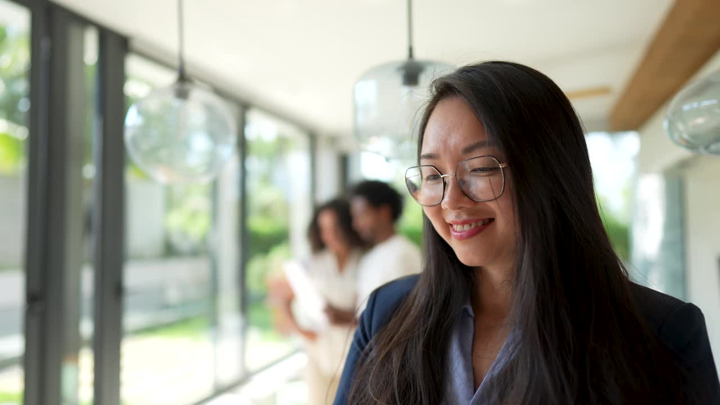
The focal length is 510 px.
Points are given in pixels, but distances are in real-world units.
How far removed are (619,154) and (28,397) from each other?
5.81 metres

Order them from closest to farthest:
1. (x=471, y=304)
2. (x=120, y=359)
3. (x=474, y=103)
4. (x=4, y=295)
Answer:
(x=474, y=103), (x=471, y=304), (x=4, y=295), (x=120, y=359)

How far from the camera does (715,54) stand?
266cm

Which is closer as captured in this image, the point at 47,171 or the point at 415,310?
the point at 415,310

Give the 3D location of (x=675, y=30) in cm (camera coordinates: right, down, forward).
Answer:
(148, -81, 240)

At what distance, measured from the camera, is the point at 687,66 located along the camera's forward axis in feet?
9.61

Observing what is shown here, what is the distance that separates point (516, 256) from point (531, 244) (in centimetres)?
7

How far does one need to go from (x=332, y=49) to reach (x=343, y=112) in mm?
1931

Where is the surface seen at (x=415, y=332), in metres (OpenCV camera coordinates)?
(0.11, 0.26, 1.01)

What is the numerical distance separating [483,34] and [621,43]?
3.03 ft

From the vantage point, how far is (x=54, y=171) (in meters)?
2.46

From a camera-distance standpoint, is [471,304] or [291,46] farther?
[291,46]

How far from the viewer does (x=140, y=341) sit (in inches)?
128

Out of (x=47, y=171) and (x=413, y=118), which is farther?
(x=47, y=171)

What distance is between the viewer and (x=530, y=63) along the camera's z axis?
353cm

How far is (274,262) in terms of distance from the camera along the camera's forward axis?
17.0 feet

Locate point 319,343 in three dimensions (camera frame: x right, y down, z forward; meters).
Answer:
(-0.21, 0.73, 2.66)

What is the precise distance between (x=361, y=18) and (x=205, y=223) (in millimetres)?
2109

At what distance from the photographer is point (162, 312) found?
3.54 m

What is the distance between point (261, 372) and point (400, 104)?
4010 millimetres

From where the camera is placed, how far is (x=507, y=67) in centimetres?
92

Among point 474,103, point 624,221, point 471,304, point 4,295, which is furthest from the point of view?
point 624,221

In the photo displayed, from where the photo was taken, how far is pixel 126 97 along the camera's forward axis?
9.78ft
